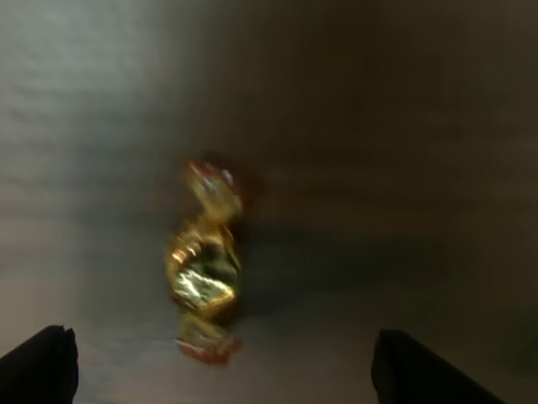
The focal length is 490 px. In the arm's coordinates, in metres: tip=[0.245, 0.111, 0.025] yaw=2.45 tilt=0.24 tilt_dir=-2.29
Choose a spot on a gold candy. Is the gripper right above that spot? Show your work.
Gold candy: pixel (204, 264)
Where the gripper would land: (233, 267)
Error right in the picture: about -0.008 m
Error up in the picture: about 0.001 m
Picture right, in the arm's axes = (cos(yaw), sin(yaw)) = (cos(2.45), sin(2.45)) = (-0.770, 0.638)
Picture up, in the arm's axes = (-sin(yaw), cos(yaw)) = (-0.638, -0.770)
Move = error right * picture right + error up * picture up = -0.008 * (-0.770, 0.638) + 0.001 * (-0.638, -0.770) = (0.006, -0.006) m
Target = tip + move = (0.245, 0.111) + (0.006, -0.006) = (0.251, 0.105) m
Length of the move = sqrt(0.006^2 + (-0.006)^2) = 0.008 m
Lined up (within 0.02 m)? 0.008 < 0.02, so yes
